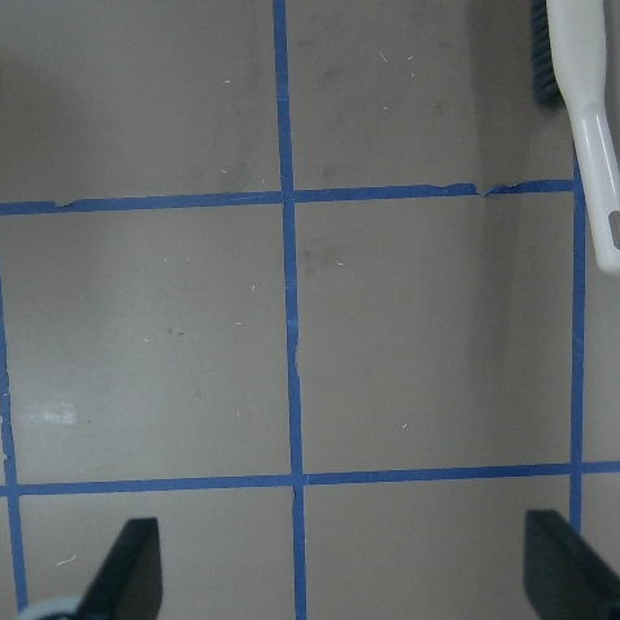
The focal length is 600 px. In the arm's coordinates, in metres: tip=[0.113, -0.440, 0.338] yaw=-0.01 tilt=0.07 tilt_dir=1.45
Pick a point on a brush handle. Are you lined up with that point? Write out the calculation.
Brush handle: pixel (614, 239)
Spot straight below the gripper: (308, 366)
Error right in the picture: about 0.209 m
Error up in the picture: about 0.094 m
Picture right, in the arm's axes = (cos(yaw), sin(yaw)) = (cos(-0.01), sin(-0.01)) = (1.000, -0.010)
Picture up, in the arm's axes = (-sin(yaw), cos(yaw)) = (0.010, 1.000)
Move = error right * picture right + error up * picture up = 0.209 * (1.000, -0.010) + 0.094 * (0.010, 1.000) = (0.210, 0.092) m
Goal = tip + move = (0.113, -0.440) + (0.210, 0.092) = (0.323, -0.348) m
Distance to move = sqrt(0.210^2 + 0.092^2) = 0.229 m
Lined up (within 0.02 m)? 0.229 >= 0.02, so no
